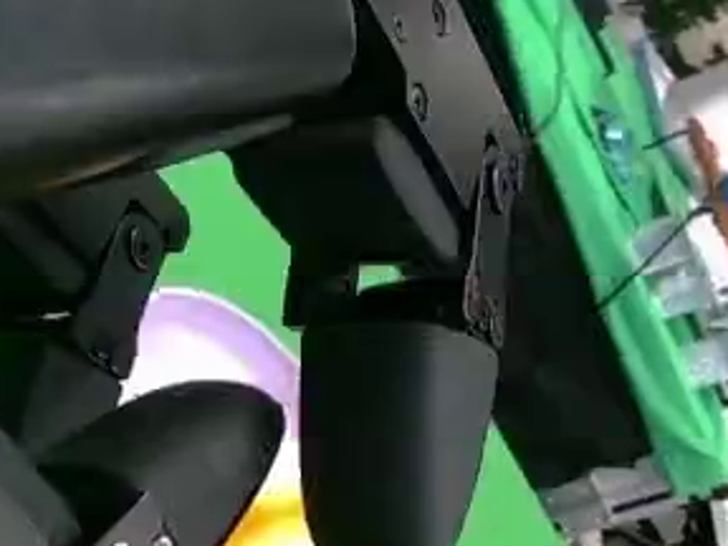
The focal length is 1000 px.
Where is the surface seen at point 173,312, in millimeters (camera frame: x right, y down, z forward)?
(-70, 15, 367)

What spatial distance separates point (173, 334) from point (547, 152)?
0.67 meters

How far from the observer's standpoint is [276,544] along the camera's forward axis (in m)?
0.32

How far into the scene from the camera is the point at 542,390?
40.89 inches

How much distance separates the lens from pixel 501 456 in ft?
2.20

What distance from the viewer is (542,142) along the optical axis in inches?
38.21

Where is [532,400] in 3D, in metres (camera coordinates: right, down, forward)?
(0.177, 0.136, 1.045)

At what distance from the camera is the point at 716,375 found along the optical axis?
1039 millimetres

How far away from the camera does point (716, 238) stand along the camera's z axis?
3.505ft

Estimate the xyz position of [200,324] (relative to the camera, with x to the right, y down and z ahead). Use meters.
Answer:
(-0.062, 0.020, 0.382)

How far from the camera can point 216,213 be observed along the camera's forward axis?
0.46 meters

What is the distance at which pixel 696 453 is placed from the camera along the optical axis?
3.270 feet

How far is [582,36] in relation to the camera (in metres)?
1.17
